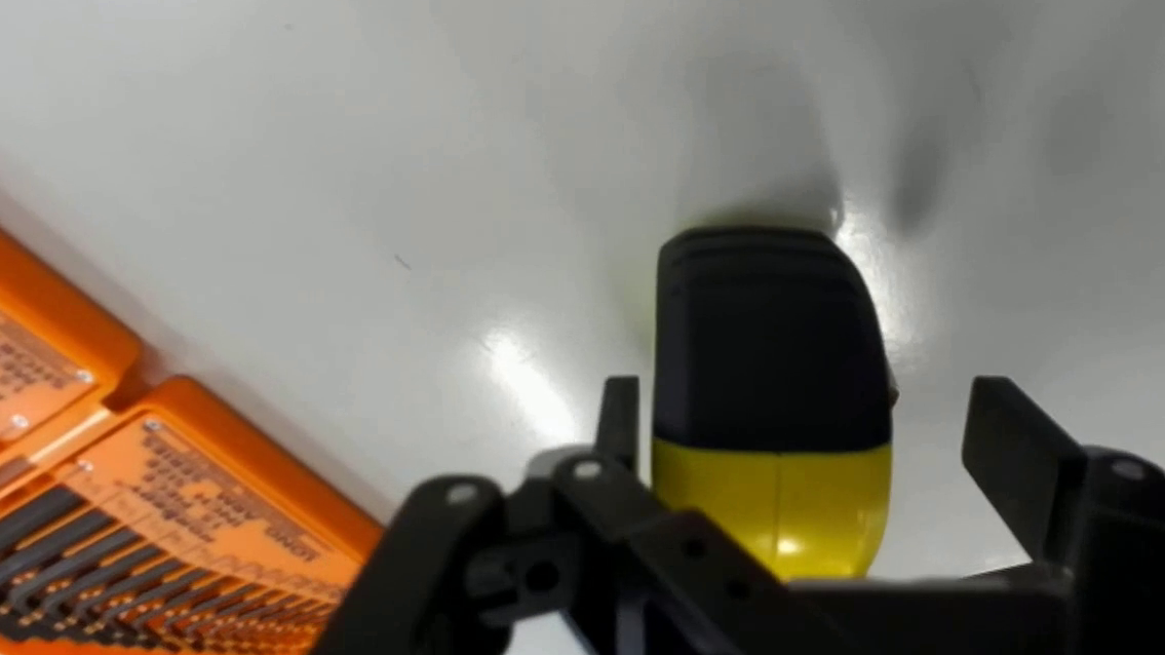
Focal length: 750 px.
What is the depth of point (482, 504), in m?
0.109
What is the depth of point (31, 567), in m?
0.268
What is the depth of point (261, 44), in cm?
16.3
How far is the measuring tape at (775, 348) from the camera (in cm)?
14.4
